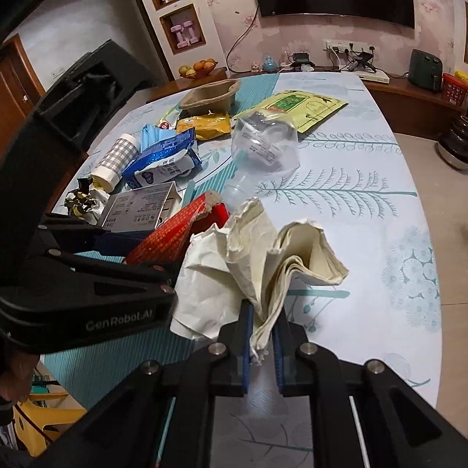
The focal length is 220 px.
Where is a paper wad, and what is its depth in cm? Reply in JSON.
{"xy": [235, 262], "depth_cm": 10.0}
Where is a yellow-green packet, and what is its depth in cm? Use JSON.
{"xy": [307, 108], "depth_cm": 24.7}
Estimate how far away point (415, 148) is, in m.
1.105
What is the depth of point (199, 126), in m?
0.273
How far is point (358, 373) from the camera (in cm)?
6.4
